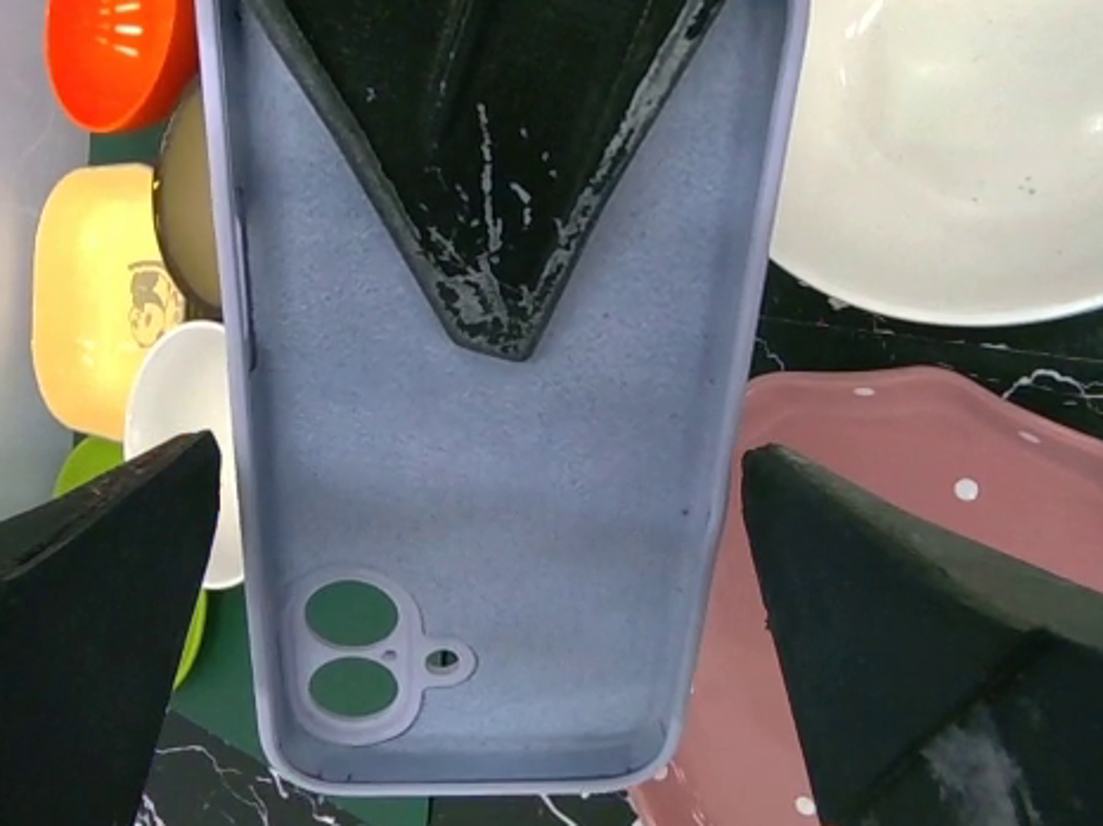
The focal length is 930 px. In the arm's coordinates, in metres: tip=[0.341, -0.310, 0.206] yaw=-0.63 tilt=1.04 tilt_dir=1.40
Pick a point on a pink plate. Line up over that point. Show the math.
Pink plate: at (983, 467)
Going straight down, the gripper lands at: (476, 459)
Error right in the image ~ 0.046 m
Error up in the image ~ -0.014 m
Image right, in the arm's axes = (cos(yaw), sin(yaw)) = (cos(-0.63), sin(-0.63)) = (0.808, -0.589)
Image up, in the arm's axes = (-sin(yaw), cos(yaw)) = (0.589, 0.808)
Move = error right * image right + error up * image up = 0.046 * (0.808, -0.589) + (-0.014) * (0.589, 0.808) = (0.029, -0.038) m
Goal = tip + move = (0.341, -0.310) + (0.029, -0.038) = (0.370, -0.348) m
Distance to move = sqrt(0.029**2 + (-0.038)**2) = 0.048 m
Already lined up (within 0.02 m)? 0.048 >= 0.02, so no
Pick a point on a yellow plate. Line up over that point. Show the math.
Yellow plate: at (110, 297)
Going straight down, the gripper lands at: (476, 459)
Error right in the image ~ -0.400 m
Error up in the image ~ 0.048 m
Image right, in the arm's axes = (cos(yaw), sin(yaw)) = (cos(-0.63), sin(-0.63)) = (0.808, -0.589)
Image up, in the arm's axes = (-sin(yaw), cos(yaw)) = (0.589, 0.808)
Move = error right * image right + error up * image up = -0.400 * (0.808, -0.589) + 0.048 * (0.589, 0.808) = (-0.295, 0.274) m
Goal = tip + move = (0.341, -0.310) + (-0.295, 0.274) = (0.046, -0.036) m
Distance to move = sqrt((-0.295)**2 + 0.274**2) = 0.403 m
Already lined up (within 0.02 m)? 0.403 >= 0.02, so no
